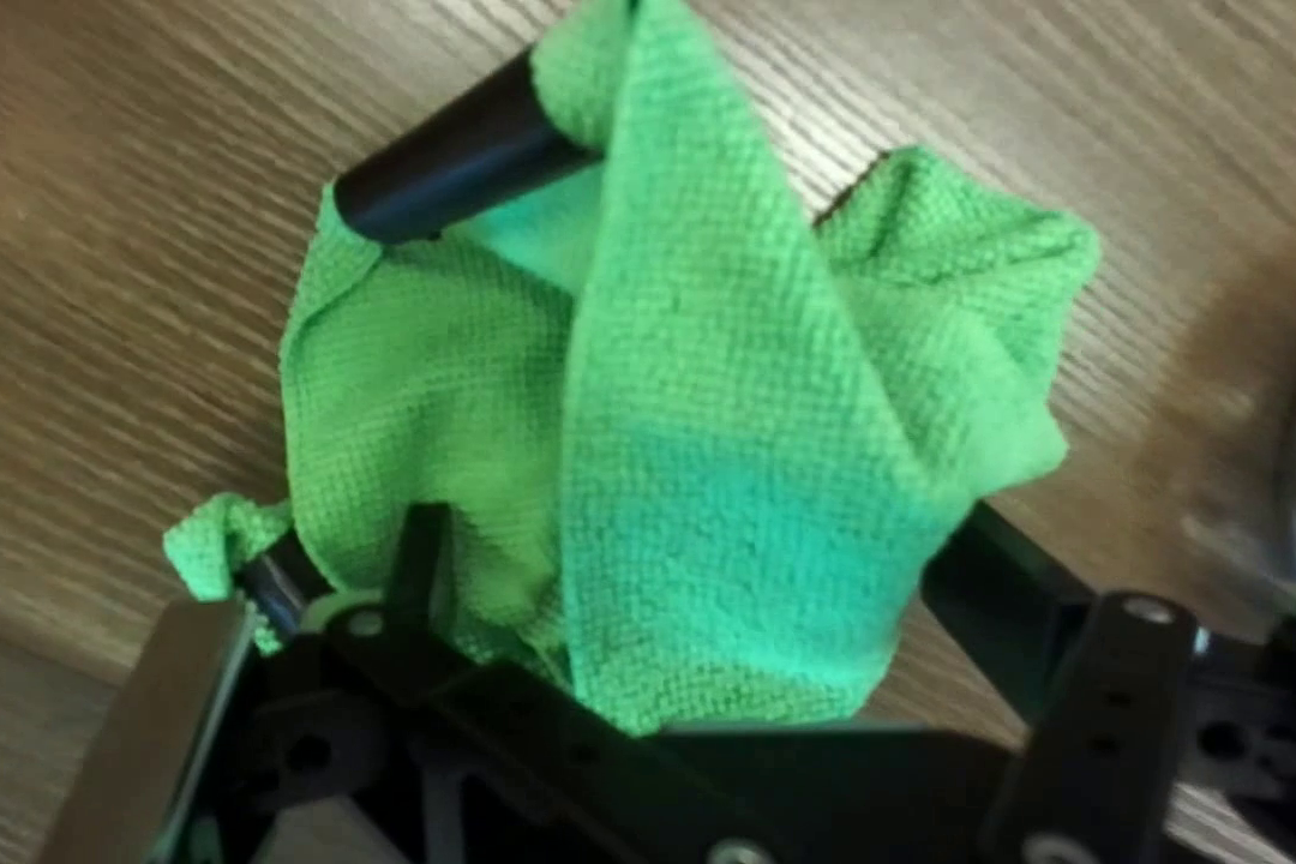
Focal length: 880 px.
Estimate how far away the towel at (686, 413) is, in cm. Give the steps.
Actual size: about 10.8 cm
Opposite edges: (314, 239), (947, 535)
Apparent size = sqrt((947 - 314)^2 + (535 - 239)^2) = 699 px
Distance = focal length * actual size / apparent size = 880 * 10.8 / 699 = 13.6 cm
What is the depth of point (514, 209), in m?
0.145
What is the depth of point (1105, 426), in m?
0.176
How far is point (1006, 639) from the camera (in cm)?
13.5
